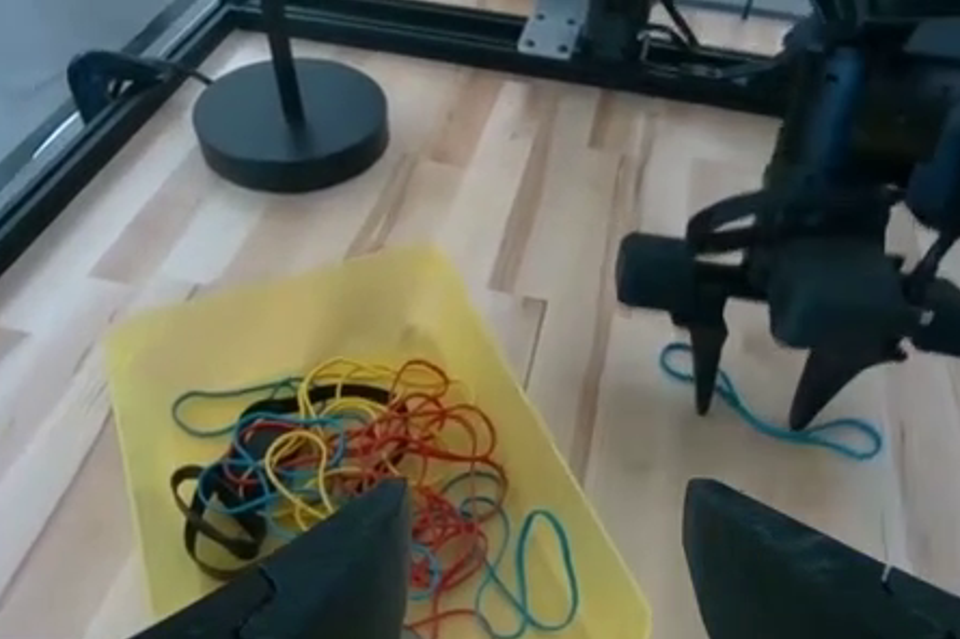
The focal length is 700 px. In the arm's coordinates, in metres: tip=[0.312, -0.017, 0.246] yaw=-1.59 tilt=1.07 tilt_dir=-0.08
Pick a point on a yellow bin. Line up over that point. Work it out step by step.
Yellow bin: at (378, 307)
Where the gripper would land: below the picture
Gap right in the picture ≈ -0.059 m
Gap up in the picture ≈ 0.271 m
Picture right, in the arm's axes = (cos(yaw), sin(yaw)) = (cos(-1.59), sin(-1.59)) = (-0.019, -1.000)
Picture up, in the arm's axes = (-sin(yaw), cos(yaw)) = (1.000, -0.019)
Move = gap right × picture right + gap up × picture up = -0.059 × (-0.019, -1.000) + 0.271 × (1.000, -0.019) = (0.272, 0.054) m
Goal = tip + move = (0.312, -0.017) + (0.272, 0.054) = (0.584, 0.037) m
Length of the move = √(0.272² + 0.054²) = 0.277 m
Lined up before moving (within 0.02 m)? 0.277 ≥ 0.02, so no
